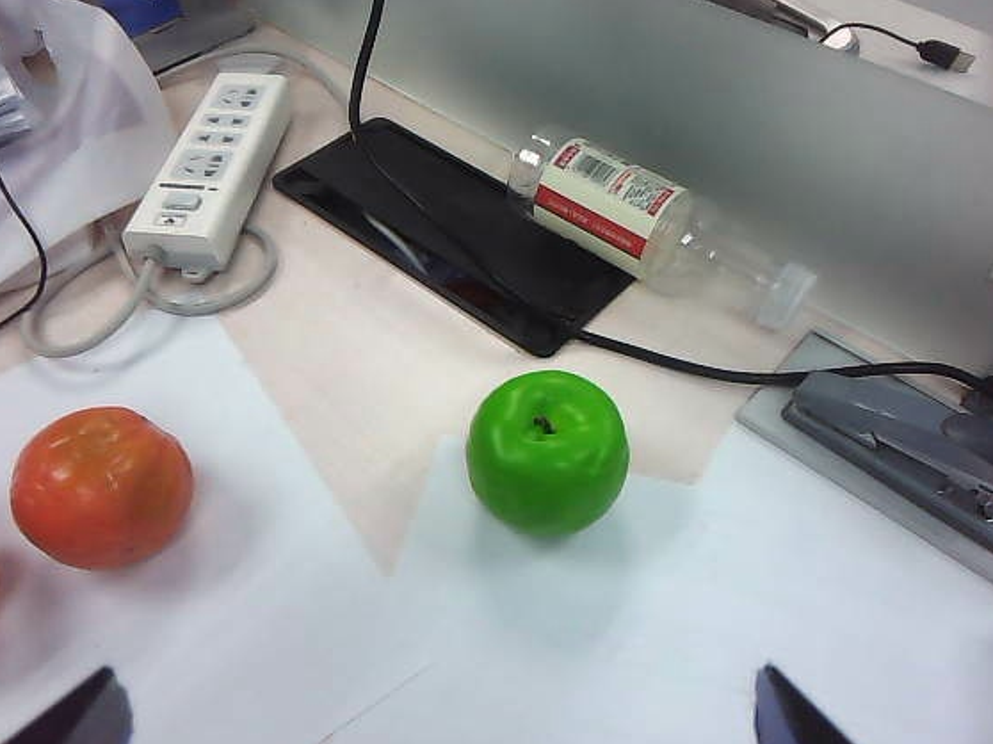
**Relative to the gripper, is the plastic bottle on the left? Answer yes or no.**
no

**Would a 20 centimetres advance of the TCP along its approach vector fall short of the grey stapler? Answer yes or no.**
yes

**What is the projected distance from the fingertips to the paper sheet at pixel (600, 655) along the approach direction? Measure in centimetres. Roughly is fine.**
about 19 centimetres

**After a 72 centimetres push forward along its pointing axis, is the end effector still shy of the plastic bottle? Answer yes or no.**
no

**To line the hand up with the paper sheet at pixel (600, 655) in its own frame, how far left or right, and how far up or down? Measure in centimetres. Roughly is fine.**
right by 5 centimetres, then down by 24 centimetres

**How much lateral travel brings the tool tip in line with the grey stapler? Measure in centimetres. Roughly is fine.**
right by 23 centimetres

